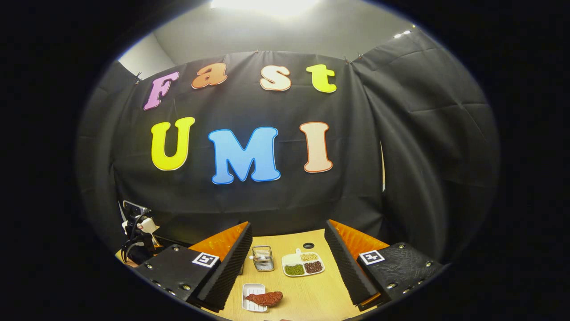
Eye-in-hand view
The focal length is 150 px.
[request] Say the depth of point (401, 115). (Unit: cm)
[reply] 49.1
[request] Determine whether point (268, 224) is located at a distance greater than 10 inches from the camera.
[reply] yes
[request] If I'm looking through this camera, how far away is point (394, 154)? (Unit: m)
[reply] 0.545
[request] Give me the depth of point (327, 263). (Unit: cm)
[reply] 41.0
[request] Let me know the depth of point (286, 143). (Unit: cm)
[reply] 69.0
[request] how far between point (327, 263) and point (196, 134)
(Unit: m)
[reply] 0.883
